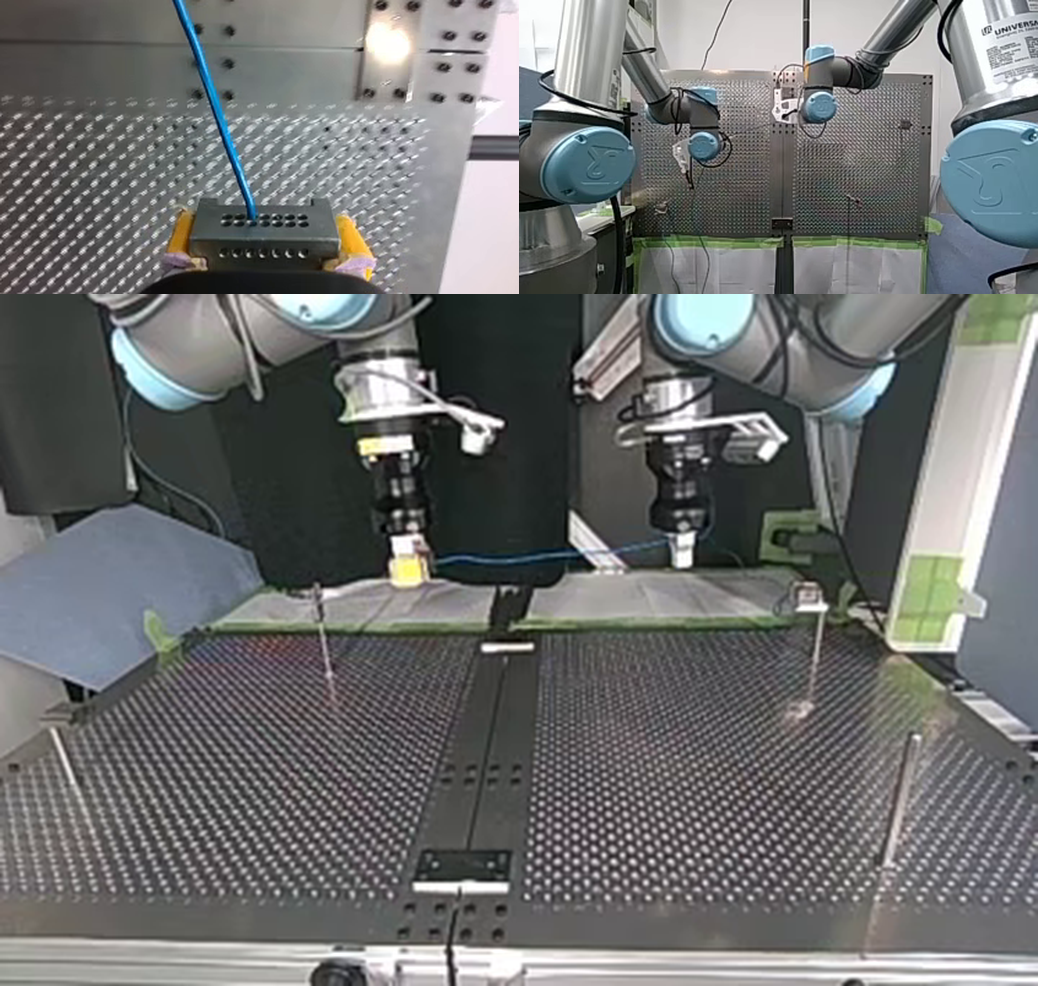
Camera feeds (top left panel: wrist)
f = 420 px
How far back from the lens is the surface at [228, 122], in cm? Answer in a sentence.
The camera is separated from the surface at [228, 122] by 43.0 cm.
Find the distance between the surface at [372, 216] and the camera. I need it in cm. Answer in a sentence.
Relative to the camera, the surface at [372, 216] sits at a depth of 47.0 cm.
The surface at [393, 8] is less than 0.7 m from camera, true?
Yes.
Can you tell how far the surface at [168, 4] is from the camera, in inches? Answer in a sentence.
The distance between the lens and the surface at [168, 4] is 15.5 in.
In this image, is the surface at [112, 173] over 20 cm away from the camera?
Yes.
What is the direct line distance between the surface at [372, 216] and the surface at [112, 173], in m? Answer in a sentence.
The distance from the surface at [372, 216] to the surface at [112, 173] is 0.290 m.
